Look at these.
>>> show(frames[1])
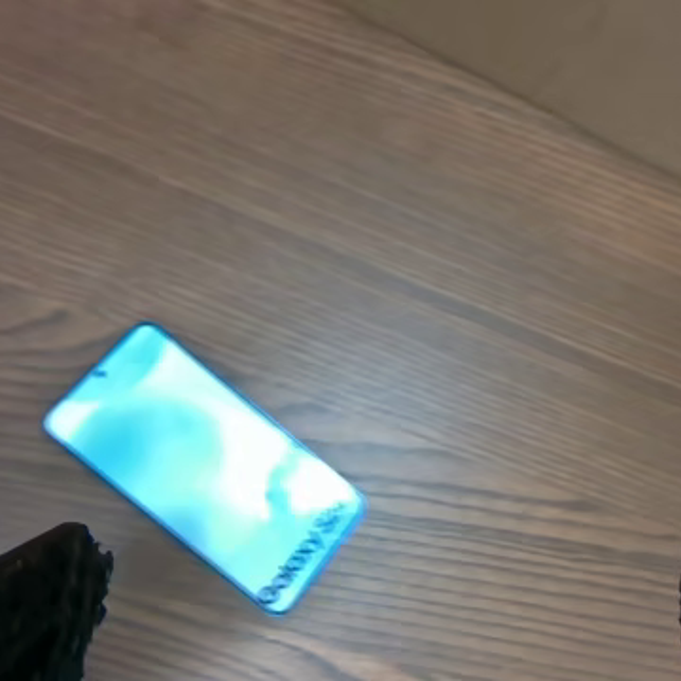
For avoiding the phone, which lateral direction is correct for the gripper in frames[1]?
right
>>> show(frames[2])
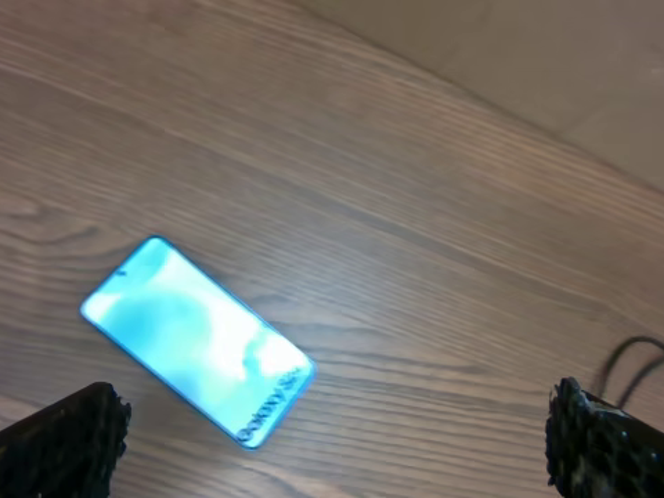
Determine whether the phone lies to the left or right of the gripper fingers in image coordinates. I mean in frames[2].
left
